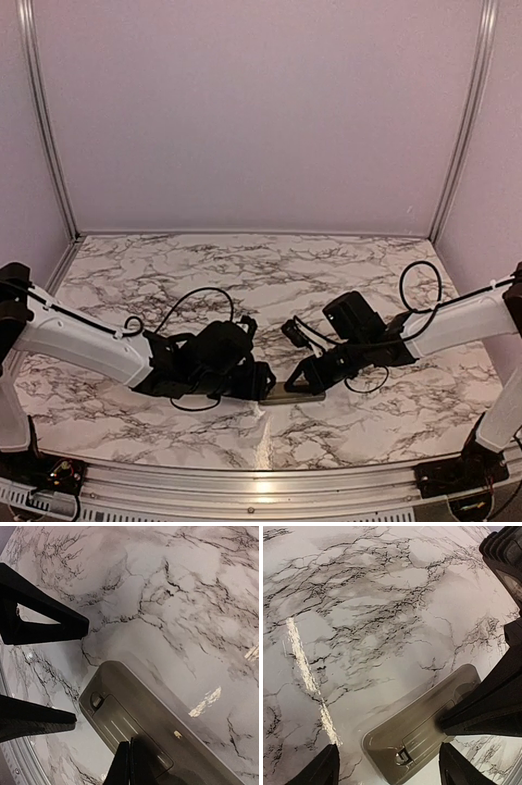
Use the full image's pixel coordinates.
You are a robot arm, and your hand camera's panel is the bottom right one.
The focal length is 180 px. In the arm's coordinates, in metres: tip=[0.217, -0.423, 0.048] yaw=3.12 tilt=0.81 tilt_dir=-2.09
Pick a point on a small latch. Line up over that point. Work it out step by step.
Small latch: pixel (400, 757)
Where the gripper would land: (376, 748)
Error right in the image: about 0.017 m
Error up in the image: about -0.009 m
Image right, in the arm's axes = (cos(yaw), sin(yaw)) = (cos(3.12), sin(3.12)) = (-1.000, 0.022)
Image up, in the arm's axes = (-sin(yaw), cos(yaw)) = (-0.022, -1.000)
Move = error right * image right + error up * image up = 0.017 * (-1.000, 0.022) + (-0.009) * (-0.022, -1.000) = (-0.017, 0.009) m
Goal = tip + move = (0.217, -0.423) + (-0.017, 0.009) = (0.200, -0.414) m
Length of the move = sqrt((-0.017)^2 + 0.009^2) = 0.019 m
Lined up already (within 0.02 m)? 0.019 < 0.02, so yes
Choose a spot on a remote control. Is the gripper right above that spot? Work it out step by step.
Remote control: pixel (413, 722)
Where the gripper would land: (376, 748)
Error right in the image: about 0.029 m
Error up in the image: about 0.015 m
Image right, in the arm's axes = (cos(yaw), sin(yaw)) = (cos(3.12), sin(3.12)) = (-1.000, 0.022)
Image up, in the arm's axes = (-sin(yaw), cos(yaw)) = (-0.022, -1.000)
Move = error right * image right + error up * image up = 0.029 * (-1.000, 0.022) + 0.015 * (-0.022, -1.000) = (-0.029, -0.014) m
Goal = tip + move = (0.217, -0.423) + (-0.029, -0.014) = (0.188, -0.437) m
Length of the move = sqrt((-0.029)^2 + (-0.014)^2) = 0.032 m
Lined up (within 0.02 m)? 0.032 >= 0.02, so no
